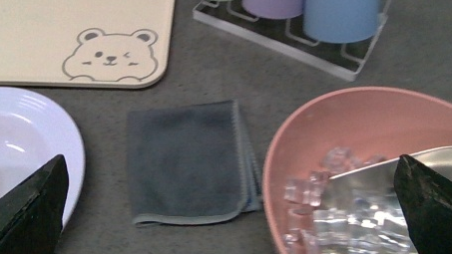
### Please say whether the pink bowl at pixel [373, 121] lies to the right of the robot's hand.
yes

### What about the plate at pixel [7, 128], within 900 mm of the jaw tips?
yes

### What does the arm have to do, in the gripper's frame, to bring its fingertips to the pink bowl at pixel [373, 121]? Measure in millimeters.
Move 146 mm right, 131 mm down and 197 mm forward.

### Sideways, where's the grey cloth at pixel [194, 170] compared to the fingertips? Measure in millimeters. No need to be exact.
About 6 mm left.

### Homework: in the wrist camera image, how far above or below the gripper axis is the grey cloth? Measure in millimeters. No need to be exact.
Moving 195 mm down aligns it.

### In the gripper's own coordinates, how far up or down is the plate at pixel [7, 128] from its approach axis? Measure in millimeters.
For the arm to point straight at the plate at pixel [7, 128], its up/down shift in the tool frame is 184 mm down.

